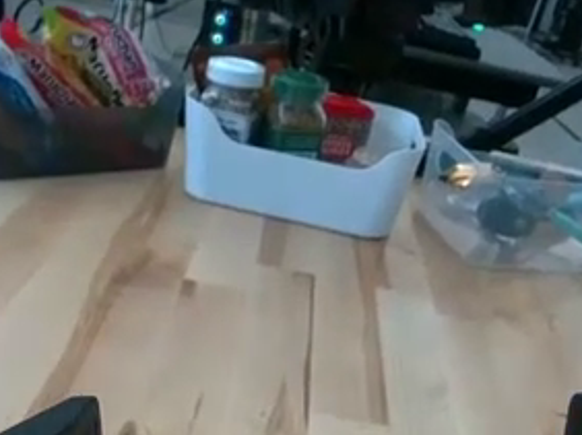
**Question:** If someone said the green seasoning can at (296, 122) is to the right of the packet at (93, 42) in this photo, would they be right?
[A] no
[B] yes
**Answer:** B

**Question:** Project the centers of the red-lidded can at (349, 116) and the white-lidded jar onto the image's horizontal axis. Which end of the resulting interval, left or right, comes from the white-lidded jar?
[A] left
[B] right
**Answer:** A

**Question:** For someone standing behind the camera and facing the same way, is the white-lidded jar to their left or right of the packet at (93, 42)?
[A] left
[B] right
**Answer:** B

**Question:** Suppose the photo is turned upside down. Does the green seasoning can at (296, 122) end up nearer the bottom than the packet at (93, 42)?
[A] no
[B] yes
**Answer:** A

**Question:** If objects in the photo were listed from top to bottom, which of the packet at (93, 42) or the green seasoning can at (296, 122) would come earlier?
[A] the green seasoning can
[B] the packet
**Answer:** B

